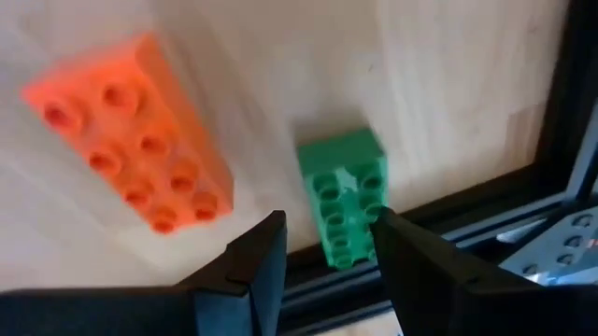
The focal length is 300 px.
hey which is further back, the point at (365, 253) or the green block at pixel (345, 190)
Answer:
the point at (365, 253)
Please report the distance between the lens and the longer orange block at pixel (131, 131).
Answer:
about 8.5 cm
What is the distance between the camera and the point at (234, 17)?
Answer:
about 8.6 cm
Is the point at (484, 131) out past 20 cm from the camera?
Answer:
no
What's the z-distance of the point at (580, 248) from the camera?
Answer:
about 16.5 cm
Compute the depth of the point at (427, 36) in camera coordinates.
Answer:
about 9.7 cm
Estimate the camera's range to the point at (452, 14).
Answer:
about 9.3 cm
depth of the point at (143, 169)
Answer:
about 9.4 cm
